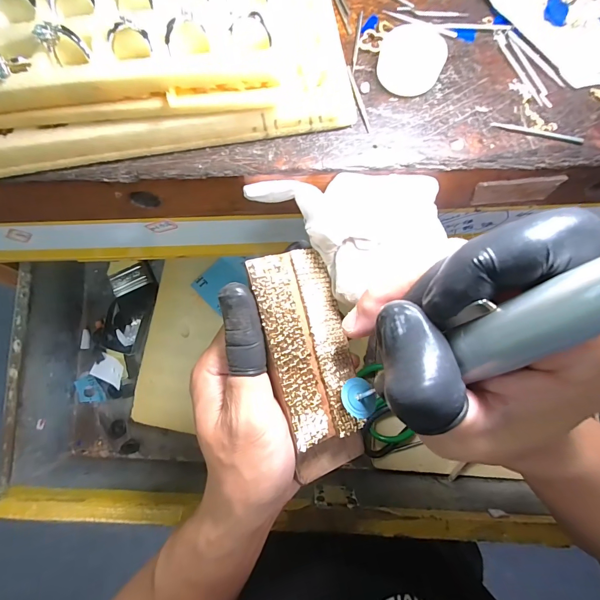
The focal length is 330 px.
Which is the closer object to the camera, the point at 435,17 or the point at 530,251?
the point at 530,251

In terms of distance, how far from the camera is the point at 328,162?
0.165m

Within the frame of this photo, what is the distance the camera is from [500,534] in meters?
0.295

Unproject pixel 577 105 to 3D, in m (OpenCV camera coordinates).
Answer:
(0.144, -0.101, 0.169)

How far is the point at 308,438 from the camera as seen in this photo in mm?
173

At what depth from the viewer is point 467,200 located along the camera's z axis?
0.191 m

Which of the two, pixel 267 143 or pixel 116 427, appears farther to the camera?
pixel 116 427

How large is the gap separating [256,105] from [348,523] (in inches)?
13.24

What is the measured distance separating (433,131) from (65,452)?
491 mm

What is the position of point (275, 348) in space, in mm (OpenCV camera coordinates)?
(-13, 25, 170)

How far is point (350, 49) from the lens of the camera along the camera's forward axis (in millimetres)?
181

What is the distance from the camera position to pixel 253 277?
0.169 metres

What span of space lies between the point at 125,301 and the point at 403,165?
368mm

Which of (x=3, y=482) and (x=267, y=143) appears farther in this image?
(x=3, y=482)

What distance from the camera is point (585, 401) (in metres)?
0.102

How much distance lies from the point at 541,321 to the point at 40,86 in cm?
20.4

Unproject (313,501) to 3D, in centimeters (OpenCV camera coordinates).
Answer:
(1.3, 19.3, 31.3)

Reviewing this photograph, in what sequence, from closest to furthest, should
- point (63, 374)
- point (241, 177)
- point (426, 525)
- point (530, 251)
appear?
point (530, 251), point (241, 177), point (426, 525), point (63, 374)

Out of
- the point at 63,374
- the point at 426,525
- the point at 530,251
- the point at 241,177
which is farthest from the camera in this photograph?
the point at 63,374

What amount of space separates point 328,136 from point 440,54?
69 mm

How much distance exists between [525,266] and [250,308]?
118 mm

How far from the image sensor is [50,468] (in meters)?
0.365

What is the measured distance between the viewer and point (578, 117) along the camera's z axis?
16.6 centimetres
